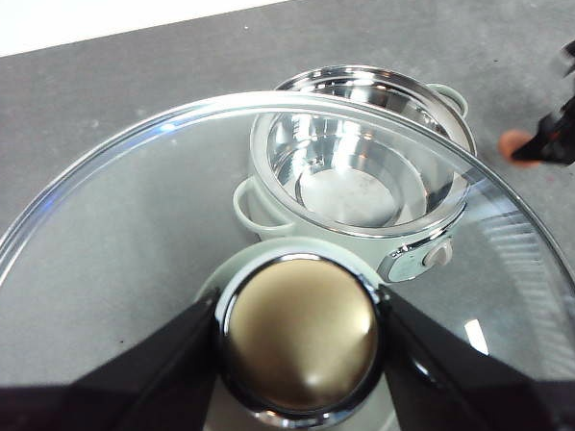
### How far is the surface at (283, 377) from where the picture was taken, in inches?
From the viewpoint of this photo, the surface at (283, 377) is 3.9in away.

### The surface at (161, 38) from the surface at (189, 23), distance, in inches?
Going straight from the surface at (161, 38) to the surface at (189, 23) covers 2.4in.

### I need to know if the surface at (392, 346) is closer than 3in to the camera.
no

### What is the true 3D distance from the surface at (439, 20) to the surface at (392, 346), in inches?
The distance of the surface at (439, 20) from the surface at (392, 346) is about 33.2in.

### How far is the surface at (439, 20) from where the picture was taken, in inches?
The scene depth at the surface at (439, 20) is 31.7in.

